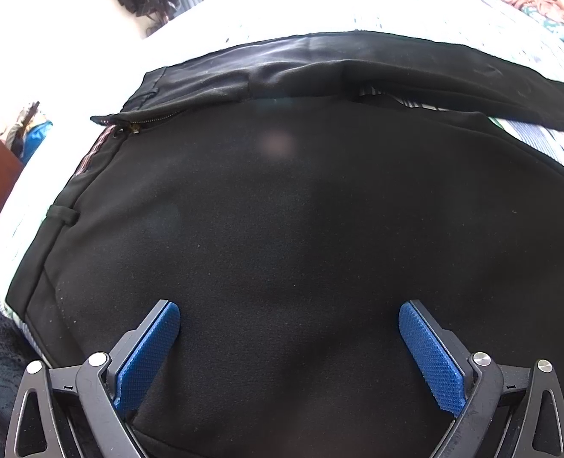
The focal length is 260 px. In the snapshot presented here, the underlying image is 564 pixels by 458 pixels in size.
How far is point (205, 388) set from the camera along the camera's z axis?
90 millimetres

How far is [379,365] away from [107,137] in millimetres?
291

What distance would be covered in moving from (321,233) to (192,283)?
0.06 m

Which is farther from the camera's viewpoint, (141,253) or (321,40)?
(321,40)

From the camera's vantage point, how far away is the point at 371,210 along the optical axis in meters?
0.12

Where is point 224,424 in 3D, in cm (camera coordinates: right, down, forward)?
(-2.4, 7.9, 8.3)

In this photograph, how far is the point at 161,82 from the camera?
0.25 meters

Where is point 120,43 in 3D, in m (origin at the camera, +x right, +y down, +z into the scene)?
(-1.370, -1.560, 1.495)

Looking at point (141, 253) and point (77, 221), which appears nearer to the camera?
point (141, 253)

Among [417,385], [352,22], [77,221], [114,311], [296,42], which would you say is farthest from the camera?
[352,22]

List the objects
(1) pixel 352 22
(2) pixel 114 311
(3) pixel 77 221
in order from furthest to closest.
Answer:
(1) pixel 352 22 > (3) pixel 77 221 > (2) pixel 114 311

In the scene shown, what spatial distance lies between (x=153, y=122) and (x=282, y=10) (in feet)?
1.44

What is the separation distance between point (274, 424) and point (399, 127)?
0.551 ft

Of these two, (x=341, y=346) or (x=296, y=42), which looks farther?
(x=296, y=42)

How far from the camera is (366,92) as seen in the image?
0.529 feet

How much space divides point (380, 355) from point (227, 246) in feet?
0.27

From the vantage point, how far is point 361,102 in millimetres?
157

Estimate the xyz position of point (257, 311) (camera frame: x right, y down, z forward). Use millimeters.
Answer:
(-10, 34, 103)

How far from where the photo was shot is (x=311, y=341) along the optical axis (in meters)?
0.10

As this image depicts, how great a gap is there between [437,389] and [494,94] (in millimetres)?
253

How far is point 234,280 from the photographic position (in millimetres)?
111

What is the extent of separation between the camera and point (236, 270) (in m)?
0.11

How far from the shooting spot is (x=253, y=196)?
0.13m
